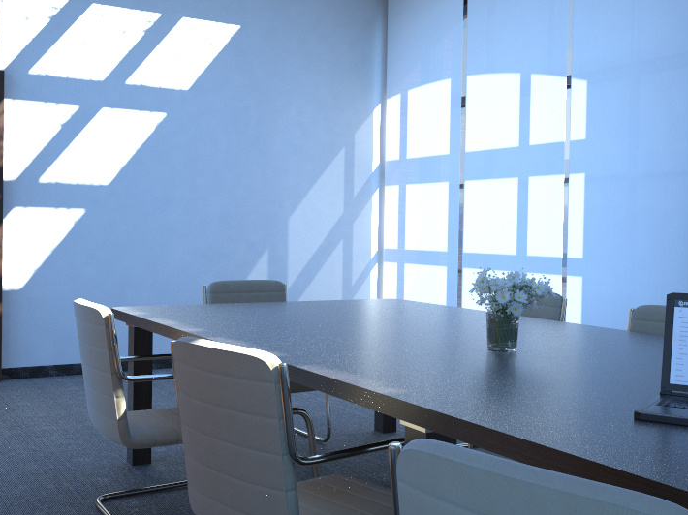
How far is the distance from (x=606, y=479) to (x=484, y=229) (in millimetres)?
5691

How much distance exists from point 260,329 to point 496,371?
1.31 m

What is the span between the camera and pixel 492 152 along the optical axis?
23.3 feet

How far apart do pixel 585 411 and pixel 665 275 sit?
12.6 ft

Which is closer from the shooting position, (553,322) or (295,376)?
(295,376)

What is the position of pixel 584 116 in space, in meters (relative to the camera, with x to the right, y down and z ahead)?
(1.76, -1.03, 6.19)

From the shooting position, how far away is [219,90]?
7.74 meters

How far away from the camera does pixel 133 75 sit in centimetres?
735

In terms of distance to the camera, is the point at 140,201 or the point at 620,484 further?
the point at 140,201

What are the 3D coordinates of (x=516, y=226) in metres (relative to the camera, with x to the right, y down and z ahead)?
(1.39, -0.25, 6.84)

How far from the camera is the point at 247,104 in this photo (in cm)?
788

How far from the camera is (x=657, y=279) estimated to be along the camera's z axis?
563 cm

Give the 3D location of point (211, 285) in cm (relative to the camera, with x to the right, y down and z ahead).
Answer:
(-79, 16, 514)

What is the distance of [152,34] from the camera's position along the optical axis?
292 inches

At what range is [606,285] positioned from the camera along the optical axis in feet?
19.8

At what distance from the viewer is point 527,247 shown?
6728 mm

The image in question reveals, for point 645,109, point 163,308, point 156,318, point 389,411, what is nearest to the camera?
point 389,411

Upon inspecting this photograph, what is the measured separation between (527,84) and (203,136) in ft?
9.43

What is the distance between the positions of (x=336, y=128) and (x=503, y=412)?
6.53 meters

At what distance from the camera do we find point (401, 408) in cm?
217

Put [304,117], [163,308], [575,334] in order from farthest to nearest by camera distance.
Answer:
[304,117] → [163,308] → [575,334]

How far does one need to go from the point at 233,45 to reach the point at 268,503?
20.1 ft

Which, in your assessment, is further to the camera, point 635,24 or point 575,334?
point 635,24
